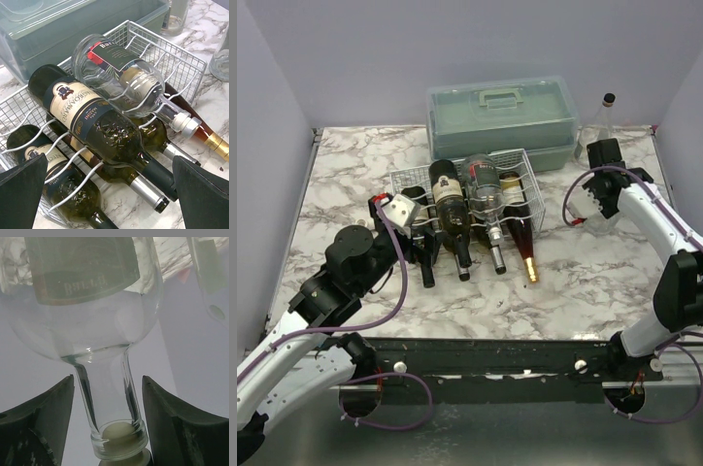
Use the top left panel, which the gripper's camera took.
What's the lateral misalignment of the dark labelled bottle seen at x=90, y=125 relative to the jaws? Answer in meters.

0.032 m left.

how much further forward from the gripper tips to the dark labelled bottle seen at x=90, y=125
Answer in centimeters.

Approximately 11.8 cm.

